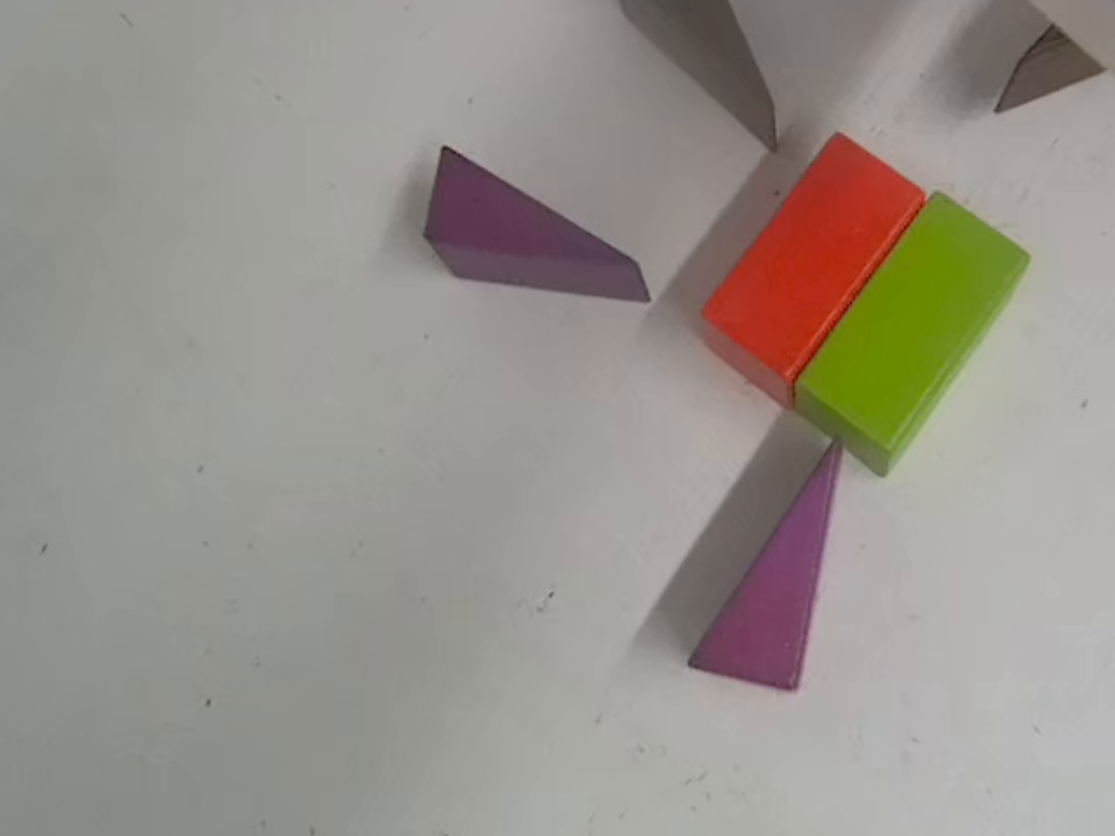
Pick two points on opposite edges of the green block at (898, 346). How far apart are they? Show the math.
Real span ≈ 6.3 cm
Edges: (836, 437), (983, 223)
Span in pixels = √((983 − 836)² + (437 − 223)²) = 260 px
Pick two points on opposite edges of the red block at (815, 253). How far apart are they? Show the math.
Real span ≈ 6.3 cm
Edges: (738, 368), (878, 160)
Span in pixels = √((878 − 738)² + (368 − 160)²) = 251 px
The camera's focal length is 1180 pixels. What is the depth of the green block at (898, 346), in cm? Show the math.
Distance from the camera = focal length × real span / span in pixels = 1180 × 6.3 / 260 = 28.6 cm
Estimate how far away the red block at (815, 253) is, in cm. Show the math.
Distance from the camera = focal length × real span / span in pixels = 1180 × 6.3 / 251 = 29.6 cm
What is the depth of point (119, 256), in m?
0.349
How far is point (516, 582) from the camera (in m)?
0.313
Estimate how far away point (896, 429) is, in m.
0.285
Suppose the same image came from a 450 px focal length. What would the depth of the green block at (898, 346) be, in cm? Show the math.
Distance from the camera = focal length × real span / span in pixels = 450 × 6.3 / 260 = 10.9 cm
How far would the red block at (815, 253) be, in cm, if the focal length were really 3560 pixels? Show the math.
Distance from the camera = focal length × real span / span in pixels = 3560 × 6.3 / 251 = 89.4 cm
